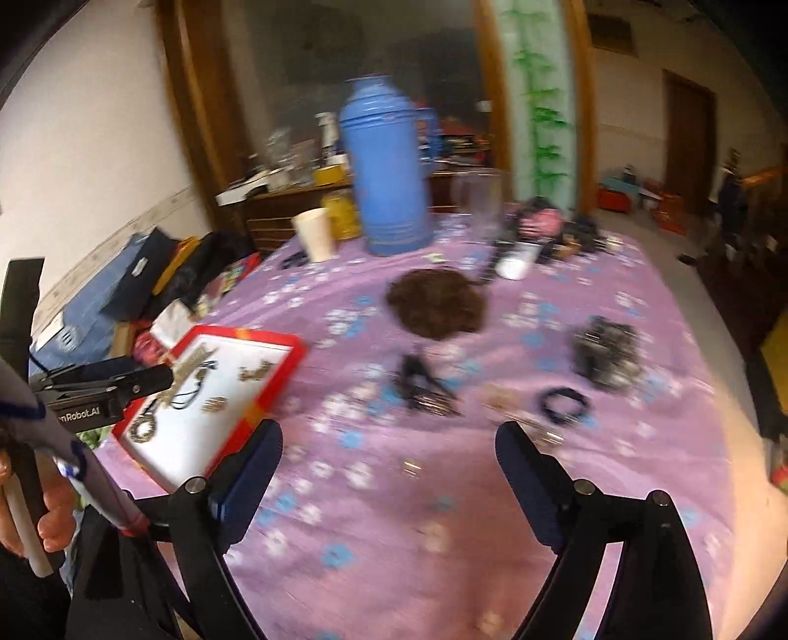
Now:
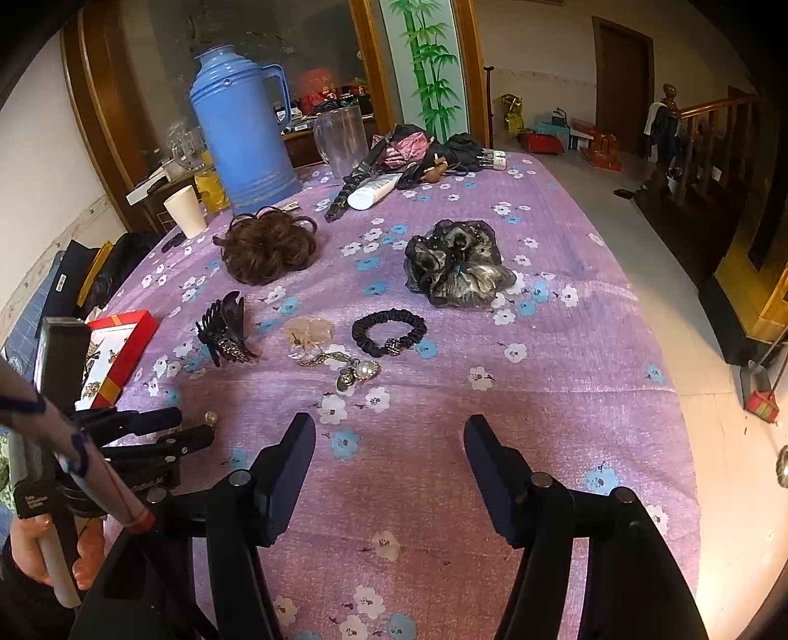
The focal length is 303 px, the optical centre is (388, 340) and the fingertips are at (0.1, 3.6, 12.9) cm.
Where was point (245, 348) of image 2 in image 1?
[448, 405]
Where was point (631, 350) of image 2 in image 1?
[709, 432]
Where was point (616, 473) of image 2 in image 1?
[696, 514]
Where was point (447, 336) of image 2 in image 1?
[603, 414]
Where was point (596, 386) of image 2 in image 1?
[690, 456]
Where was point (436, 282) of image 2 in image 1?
[597, 370]
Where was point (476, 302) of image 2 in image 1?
[620, 388]
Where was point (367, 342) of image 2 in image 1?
[549, 412]
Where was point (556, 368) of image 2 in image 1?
[669, 443]
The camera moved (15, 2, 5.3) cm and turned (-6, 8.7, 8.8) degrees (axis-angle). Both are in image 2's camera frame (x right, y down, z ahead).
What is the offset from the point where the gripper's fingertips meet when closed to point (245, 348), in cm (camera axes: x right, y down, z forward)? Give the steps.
Match in image 1: (448, 405)
Lens distortion: too large to triangulate
Depth: about 25.0 cm
Right of the camera: about -12.9 cm
Down from the camera: about 0.8 cm
Offset = (right, down, depth) - fingertips = (-12.9, 0.8, 25.0) - (0.1, 3.6, 12.9) = (-13.0, -2.8, 12.1) cm
Between the fingers? no
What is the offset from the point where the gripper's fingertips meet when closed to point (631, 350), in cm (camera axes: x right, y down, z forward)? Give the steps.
Match in image 1: (709, 432)
Lens distortion: too large to triangulate
Depth: about 19.3 cm
Right of the camera: about 20.3 cm
Down from the camera: about 0.9 cm
Offset = (right, down, depth) - fingertips = (20.3, 0.9, 19.3) - (0.1, 3.6, 12.9) = (20.2, -2.7, 6.4) cm
Between the fingers? no
